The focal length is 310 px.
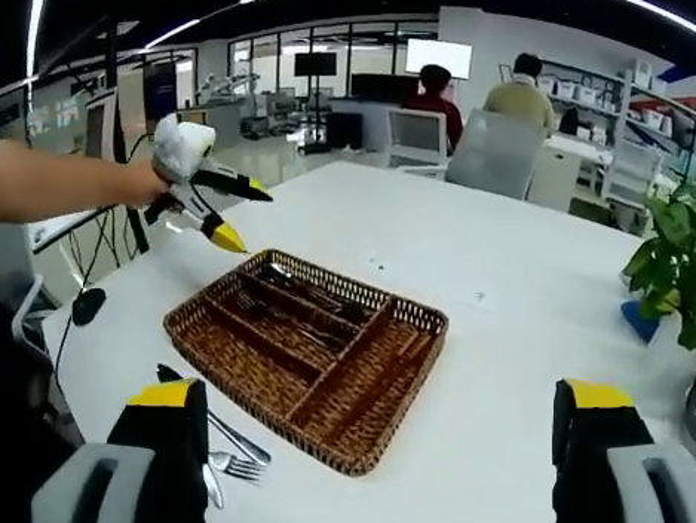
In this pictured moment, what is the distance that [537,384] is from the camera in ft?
1.256

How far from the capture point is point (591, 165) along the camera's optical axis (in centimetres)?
211.5

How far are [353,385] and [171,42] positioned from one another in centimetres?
706.6

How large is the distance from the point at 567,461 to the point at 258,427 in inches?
14.19

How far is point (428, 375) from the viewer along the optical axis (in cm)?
39.5

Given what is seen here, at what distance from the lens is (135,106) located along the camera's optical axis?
4.507 meters

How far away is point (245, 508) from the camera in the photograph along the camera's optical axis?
24.1cm

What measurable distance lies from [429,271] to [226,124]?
4976 mm

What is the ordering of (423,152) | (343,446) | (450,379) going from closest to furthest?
(343,446) → (450,379) → (423,152)

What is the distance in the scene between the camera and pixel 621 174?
175.7 cm

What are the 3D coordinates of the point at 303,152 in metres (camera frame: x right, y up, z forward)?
(-0.650, 1.551, 4.279)

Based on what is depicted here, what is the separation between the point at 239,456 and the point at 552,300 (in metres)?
0.635

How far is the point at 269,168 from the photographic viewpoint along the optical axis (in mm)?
3645

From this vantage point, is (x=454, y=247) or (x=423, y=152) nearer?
(x=454, y=247)

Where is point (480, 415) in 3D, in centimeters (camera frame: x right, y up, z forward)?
(16.9, -20.3, 35.1)

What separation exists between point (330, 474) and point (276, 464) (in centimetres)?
6.1

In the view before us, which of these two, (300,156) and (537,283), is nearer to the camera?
(537,283)

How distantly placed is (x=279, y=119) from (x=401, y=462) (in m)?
5.633

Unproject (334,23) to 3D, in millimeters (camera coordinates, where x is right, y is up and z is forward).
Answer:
(-335, 4324, 4534)

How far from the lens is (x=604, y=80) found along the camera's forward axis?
2812 mm

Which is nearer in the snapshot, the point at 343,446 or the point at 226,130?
the point at 343,446

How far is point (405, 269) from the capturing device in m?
0.648

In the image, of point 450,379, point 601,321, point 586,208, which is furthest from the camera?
point 586,208
